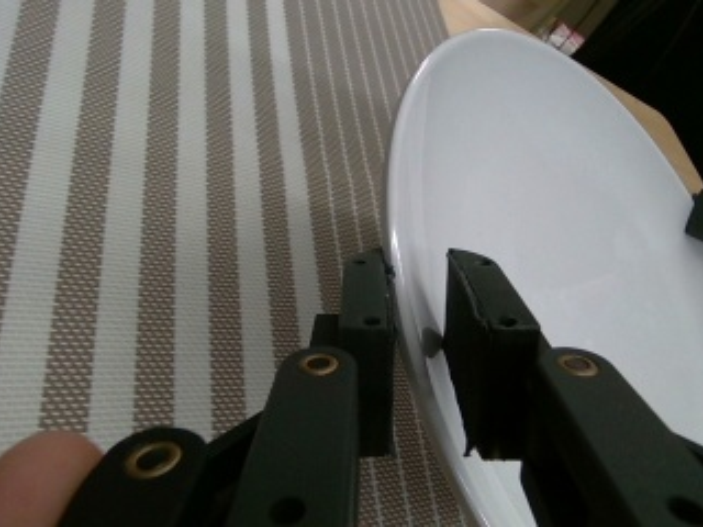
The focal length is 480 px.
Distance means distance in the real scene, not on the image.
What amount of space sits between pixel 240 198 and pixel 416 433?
118 millimetres

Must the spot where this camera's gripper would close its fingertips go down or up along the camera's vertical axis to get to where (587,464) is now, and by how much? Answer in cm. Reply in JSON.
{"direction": "down", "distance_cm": 1.7}

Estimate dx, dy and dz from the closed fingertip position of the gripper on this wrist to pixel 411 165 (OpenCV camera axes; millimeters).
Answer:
(2, -35, 25)

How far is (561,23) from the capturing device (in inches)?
73.54

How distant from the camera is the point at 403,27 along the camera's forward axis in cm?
34.2

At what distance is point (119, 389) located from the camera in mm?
142

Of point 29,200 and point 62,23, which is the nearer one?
point 29,200

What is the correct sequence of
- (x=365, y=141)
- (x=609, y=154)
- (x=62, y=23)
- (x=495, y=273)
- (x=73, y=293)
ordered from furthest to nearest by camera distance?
(x=365, y=141) > (x=609, y=154) > (x=62, y=23) > (x=73, y=293) > (x=495, y=273)

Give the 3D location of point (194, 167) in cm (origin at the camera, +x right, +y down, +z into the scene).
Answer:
(-6.1, -3.8, 18.9)

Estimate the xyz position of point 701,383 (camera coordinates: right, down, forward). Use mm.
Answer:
(144, 49, 188)

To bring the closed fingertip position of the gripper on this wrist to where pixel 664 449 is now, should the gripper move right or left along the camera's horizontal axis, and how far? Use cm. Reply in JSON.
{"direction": "right", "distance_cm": 1.9}

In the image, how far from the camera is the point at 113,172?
0.563 feet

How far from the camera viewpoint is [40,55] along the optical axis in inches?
6.96

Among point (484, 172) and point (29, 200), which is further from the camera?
point (484, 172)

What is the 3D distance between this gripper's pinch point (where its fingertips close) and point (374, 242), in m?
0.11

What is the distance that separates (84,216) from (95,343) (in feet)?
0.14

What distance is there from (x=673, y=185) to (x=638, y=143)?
2.6 centimetres

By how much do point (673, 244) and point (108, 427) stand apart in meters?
0.23

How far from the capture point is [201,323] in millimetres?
164

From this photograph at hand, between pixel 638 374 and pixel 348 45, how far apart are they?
23.7 cm

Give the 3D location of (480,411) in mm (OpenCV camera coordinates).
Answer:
(21, 25, 78)

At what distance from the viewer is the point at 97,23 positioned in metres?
0.20

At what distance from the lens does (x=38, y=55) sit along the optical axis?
0.579 ft

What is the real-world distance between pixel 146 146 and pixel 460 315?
0.15 meters

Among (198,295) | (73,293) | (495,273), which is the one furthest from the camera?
(198,295)

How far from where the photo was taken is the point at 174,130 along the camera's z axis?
7.56 inches

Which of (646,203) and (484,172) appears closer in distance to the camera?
(484,172)
